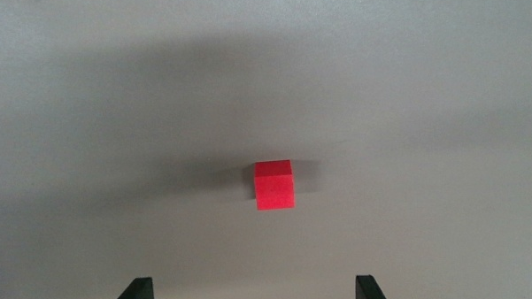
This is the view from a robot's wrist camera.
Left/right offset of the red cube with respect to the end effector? Right by 8 mm
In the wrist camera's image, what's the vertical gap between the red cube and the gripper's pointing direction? Up by 27 mm
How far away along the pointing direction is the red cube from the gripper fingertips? 152 mm
